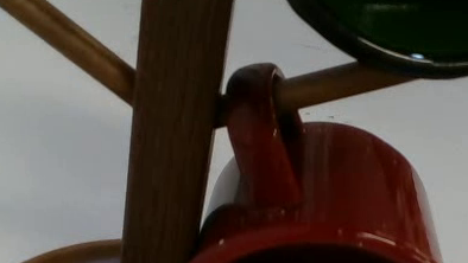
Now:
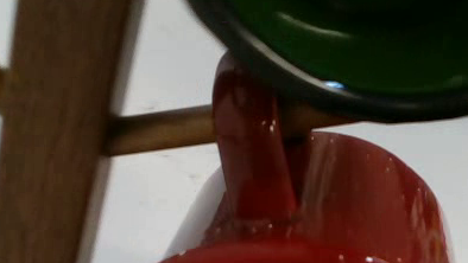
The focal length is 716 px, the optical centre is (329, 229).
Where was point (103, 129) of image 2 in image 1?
[214, 107]
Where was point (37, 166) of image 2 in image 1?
[164, 142]
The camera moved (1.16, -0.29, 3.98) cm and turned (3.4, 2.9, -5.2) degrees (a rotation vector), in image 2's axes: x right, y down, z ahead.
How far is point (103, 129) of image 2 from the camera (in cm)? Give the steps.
Same point in image 1: (214, 107)
Lens distortion: small
With the camera's turn undone = (214, 107) rotated by (-3.4, -2.9, 5.2) degrees = (187, 138)
Parallax in x = 187 - 103 = 84 px
Pixels from centre = 187 - 329 = -142 px
Depth = (focal length · move right - pixels from centre · move ahead) / parallax = (716 · 1.16 - (-142) · 3.98) / 84 = (830.56 - (-565.16)) / 84 = 1395.72 / 84 = 16.6 cm
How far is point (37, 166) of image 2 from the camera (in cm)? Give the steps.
Same point in image 1: (164, 142)
Lens distortion: small
With the camera's turn undone = (164, 142) rotated by (-3.4, -2.9, 5.2) degrees = (133, 168)
Parallax in x = 133 - 37 = 96 px
Pixels from centre = 133 - 329 = -196 px
Depth = (focal length · move right - pixels from centre · move ahead) / parallax = (716 · 1.16 - (-196) · 3.98) / 96 = (830.56 - (-780.08)) / 96 = 1610.64 / 96 = 16.8 cm
